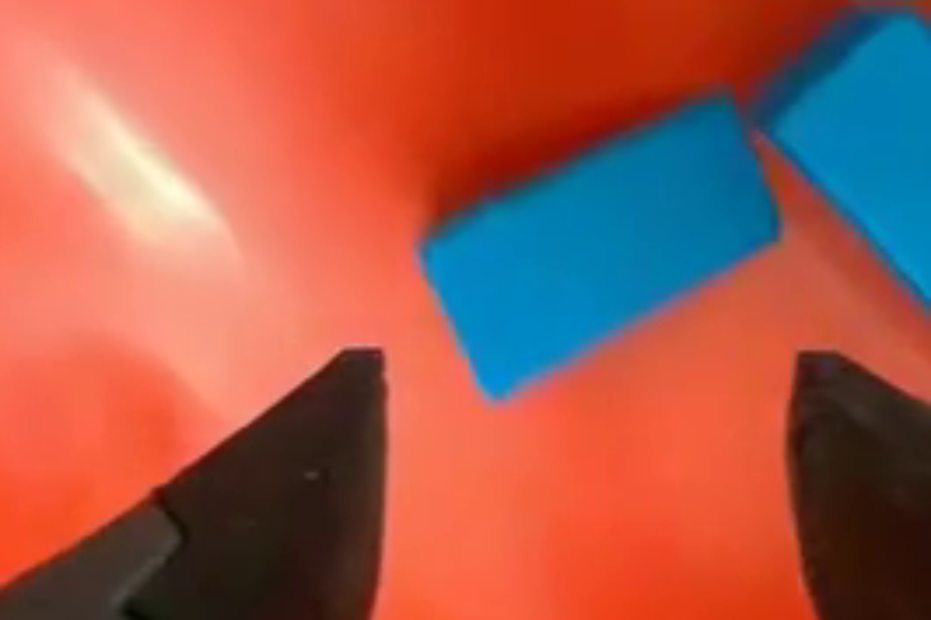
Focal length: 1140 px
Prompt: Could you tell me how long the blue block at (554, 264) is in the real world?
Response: around 6.1 cm

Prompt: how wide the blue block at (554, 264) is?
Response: around 3.0 cm

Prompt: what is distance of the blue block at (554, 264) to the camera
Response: around 20.1 cm

